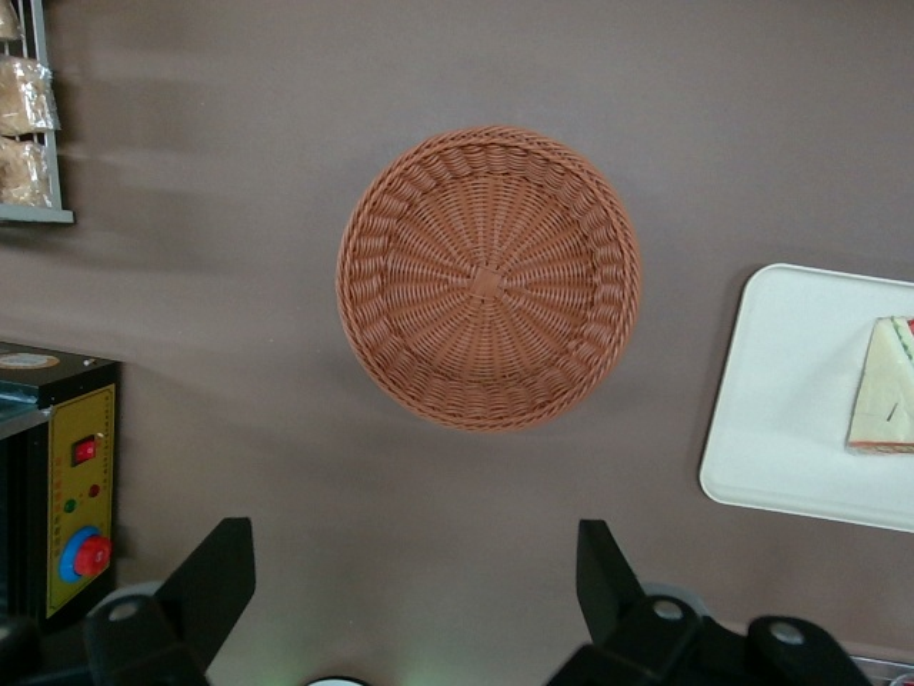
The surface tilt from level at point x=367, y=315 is 51 degrees.
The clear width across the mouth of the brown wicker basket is 10.8 inches.
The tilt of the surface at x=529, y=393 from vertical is 48 degrees.
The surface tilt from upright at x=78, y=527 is 1 degree.
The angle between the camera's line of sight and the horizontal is 80 degrees.
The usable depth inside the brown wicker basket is 1.7 inches.
